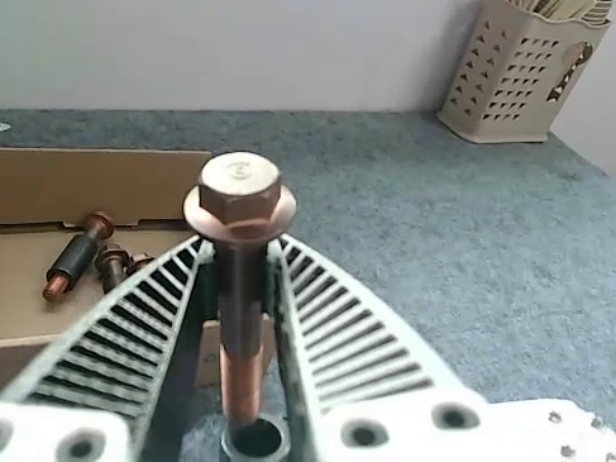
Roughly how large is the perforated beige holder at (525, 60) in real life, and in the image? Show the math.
True size ~ 15.2 cm
Opposite edges: (494, 142), (543, 19)
Size in pixels = sqrt((543 - 494)**2 + (142 - 19)**2) = 132 px
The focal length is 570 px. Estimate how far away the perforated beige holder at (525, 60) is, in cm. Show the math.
Depth = focal length * true size / size in pixels = 570 * 15.2 / 132 = 65.6 cm
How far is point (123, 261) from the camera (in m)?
0.35
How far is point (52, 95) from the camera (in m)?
0.50
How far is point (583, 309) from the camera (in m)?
0.45
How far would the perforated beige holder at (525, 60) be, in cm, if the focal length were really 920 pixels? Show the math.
Depth = focal length * true size / size in pixels = 920 * 15.2 / 132 = 105.9 cm
